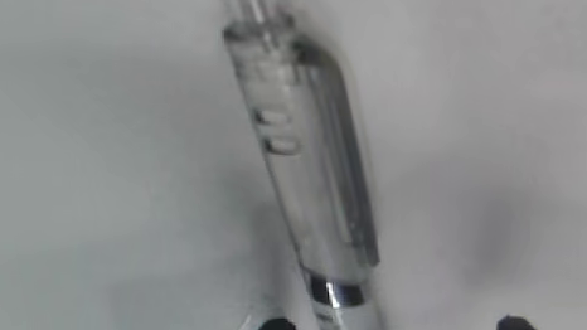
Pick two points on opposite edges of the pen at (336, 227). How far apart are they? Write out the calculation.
True span ≈ 1.5 cm
Edge pixels: (291, 242), (373, 215)
Span in pixels = √((373 − 291)² + (242 − 215)²) = 86 px
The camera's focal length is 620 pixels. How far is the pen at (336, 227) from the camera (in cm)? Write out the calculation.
Depth = focal length × true span / span in pixels = 620 × 1.5 / 86 = 10.8 cm
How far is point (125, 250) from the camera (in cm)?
11.2
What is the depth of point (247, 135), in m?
0.104
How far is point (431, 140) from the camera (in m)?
0.109
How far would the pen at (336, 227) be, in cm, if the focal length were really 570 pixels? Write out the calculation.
Depth = focal length × true span / span in pixels = 570 × 1.5 / 86 = 9.9 cm
